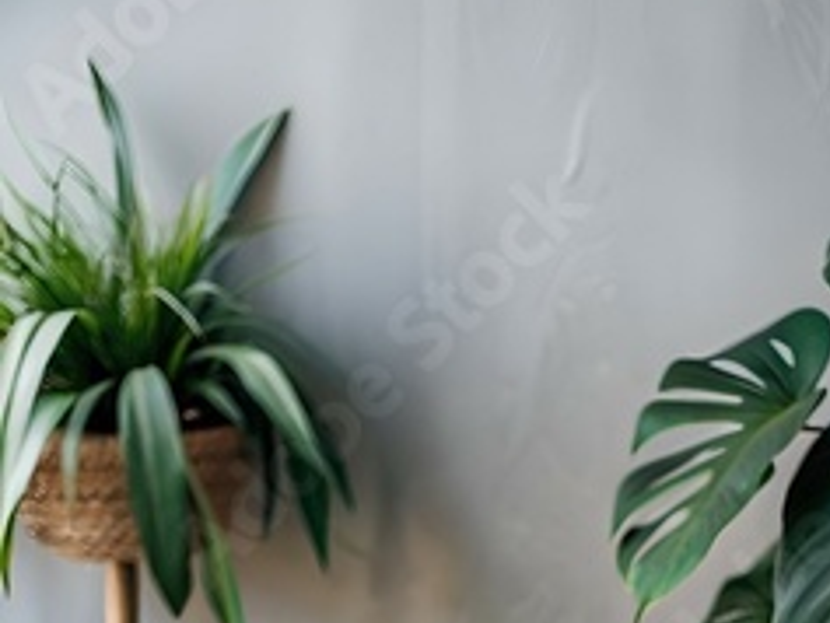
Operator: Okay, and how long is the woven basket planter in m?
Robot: about 0.16 meters
